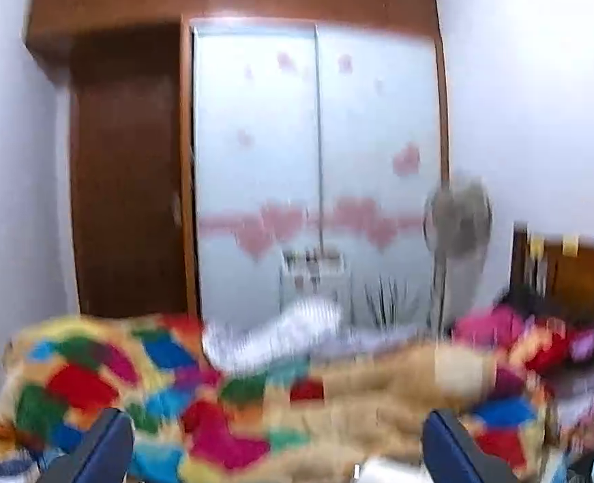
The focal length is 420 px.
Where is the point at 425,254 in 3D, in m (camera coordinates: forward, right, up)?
(2.505, 0.792, -0.068)

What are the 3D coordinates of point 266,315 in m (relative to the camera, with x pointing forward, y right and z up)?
(2.404, -0.174, -0.427)

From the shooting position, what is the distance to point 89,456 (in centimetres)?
8.4

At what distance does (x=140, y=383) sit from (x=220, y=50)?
1.926 meters

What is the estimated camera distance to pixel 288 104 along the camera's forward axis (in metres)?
2.318

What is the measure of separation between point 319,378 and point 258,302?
1.452 m

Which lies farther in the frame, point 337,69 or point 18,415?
point 337,69

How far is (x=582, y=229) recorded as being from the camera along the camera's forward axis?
1371mm

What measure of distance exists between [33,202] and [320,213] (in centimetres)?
180.4

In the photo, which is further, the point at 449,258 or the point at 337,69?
the point at 337,69

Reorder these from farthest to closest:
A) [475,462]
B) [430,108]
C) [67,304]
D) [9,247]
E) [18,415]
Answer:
[67,304], [430,108], [9,247], [18,415], [475,462]

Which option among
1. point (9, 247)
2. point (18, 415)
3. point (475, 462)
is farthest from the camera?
point (9, 247)

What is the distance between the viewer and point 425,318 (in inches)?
98.45

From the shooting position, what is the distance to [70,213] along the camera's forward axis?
273.3 cm

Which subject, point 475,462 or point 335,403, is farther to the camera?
point 335,403

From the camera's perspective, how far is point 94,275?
280.4cm

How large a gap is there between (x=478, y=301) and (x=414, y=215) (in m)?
0.643

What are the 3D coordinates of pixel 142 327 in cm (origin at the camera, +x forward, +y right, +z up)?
(127.7, -50.0, -26.9)

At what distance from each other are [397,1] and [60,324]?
255.1 cm

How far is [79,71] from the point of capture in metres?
2.640

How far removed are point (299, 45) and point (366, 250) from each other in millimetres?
1278

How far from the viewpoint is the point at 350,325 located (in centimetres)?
234.4

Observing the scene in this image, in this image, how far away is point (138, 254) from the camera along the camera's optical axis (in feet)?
9.331
